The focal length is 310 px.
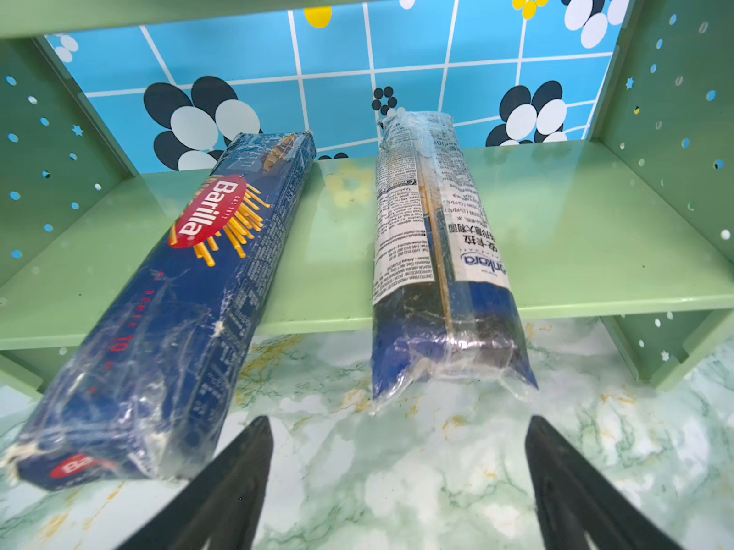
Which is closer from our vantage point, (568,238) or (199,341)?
(199,341)

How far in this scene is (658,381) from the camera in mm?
239

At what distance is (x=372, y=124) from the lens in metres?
0.469

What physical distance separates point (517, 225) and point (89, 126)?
403mm

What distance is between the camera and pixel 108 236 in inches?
10.88

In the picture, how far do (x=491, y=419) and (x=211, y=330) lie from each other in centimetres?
22.5

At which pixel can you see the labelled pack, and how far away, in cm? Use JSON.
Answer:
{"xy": [436, 266], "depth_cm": 16.0}

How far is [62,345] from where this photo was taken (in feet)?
0.685

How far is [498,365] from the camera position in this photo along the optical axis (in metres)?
0.135

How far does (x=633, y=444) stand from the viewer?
23.0 cm

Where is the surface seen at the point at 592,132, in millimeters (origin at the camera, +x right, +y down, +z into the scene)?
(232, -138, 294)

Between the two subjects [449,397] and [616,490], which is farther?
[449,397]

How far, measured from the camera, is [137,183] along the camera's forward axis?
1.097 ft

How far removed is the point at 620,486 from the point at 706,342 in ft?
0.369

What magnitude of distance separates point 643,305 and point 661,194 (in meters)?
0.122

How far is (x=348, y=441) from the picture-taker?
0.263 m

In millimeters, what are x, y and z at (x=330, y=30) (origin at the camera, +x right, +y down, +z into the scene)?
(-46, -292, 382)

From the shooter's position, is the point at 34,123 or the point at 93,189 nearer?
the point at 34,123
